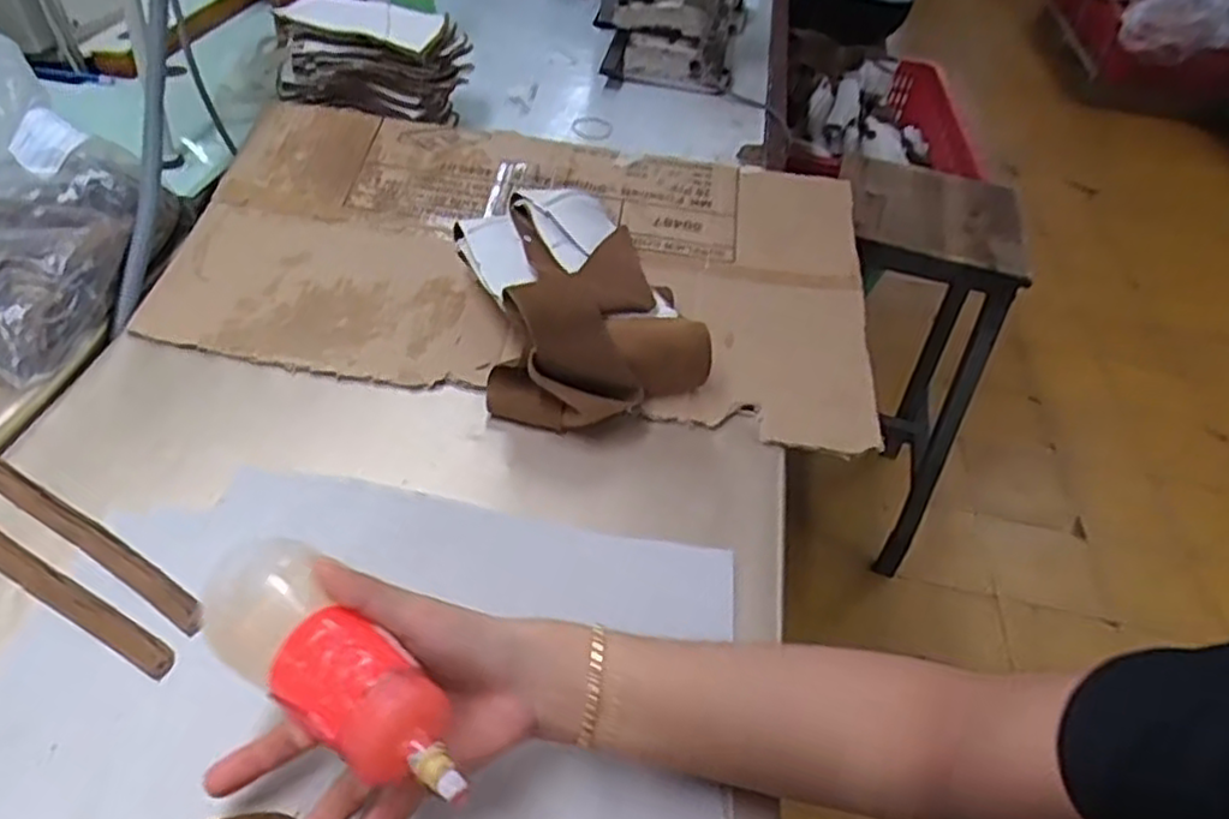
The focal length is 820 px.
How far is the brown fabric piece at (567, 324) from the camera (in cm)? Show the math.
Opposite edges: (488, 375), (709, 375)
Physical size: about 17.8 cm
Size in pixels = 709 - 488 = 221 px
Depth = focal length * physical size / size in pixels = 820 * 17.8 / 221 = 66.0 cm
